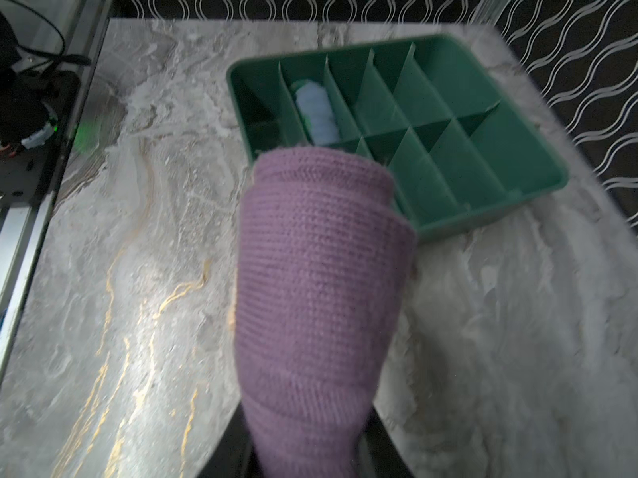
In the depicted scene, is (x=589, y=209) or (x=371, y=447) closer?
(x=371, y=447)

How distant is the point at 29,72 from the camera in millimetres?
336

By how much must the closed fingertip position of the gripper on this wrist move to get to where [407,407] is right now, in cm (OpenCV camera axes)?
(8.6, 9.6, 15.8)

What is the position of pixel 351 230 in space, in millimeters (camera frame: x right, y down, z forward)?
(8, -2, 66)

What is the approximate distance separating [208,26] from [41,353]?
0.483 meters

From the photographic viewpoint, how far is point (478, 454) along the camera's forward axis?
247mm

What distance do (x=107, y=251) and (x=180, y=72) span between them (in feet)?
0.892

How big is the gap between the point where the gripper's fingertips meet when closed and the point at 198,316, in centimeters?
19.9

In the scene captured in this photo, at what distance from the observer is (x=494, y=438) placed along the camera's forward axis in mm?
254

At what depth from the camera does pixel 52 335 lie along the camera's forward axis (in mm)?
234

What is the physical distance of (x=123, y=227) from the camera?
28.2cm

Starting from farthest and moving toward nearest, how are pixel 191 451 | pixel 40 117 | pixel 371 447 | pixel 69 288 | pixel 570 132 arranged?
pixel 570 132 > pixel 40 117 > pixel 69 288 > pixel 191 451 > pixel 371 447

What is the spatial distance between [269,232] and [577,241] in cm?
44.3

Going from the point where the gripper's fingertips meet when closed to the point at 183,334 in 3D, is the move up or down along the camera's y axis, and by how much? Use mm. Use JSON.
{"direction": "down", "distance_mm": 37}

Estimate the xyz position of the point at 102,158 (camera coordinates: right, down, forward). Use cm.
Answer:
(-26.6, -9.3, 31.2)

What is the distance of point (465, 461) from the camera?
0.799ft

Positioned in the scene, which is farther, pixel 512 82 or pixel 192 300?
pixel 512 82

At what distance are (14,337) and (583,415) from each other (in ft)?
1.751

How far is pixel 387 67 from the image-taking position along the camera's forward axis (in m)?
0.360

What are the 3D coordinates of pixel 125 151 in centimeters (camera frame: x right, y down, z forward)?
(-24.2, -10.2, 32.0)

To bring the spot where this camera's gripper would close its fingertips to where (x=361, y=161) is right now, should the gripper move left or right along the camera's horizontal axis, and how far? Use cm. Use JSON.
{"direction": "right", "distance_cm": 1.8}

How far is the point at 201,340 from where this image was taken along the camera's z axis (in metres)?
0.251

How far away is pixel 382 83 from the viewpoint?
1.071 feet

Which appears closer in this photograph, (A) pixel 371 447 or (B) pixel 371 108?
(A) pixel 371 447

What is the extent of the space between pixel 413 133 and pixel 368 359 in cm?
28.2

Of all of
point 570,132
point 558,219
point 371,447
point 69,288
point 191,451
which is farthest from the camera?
point 570,132
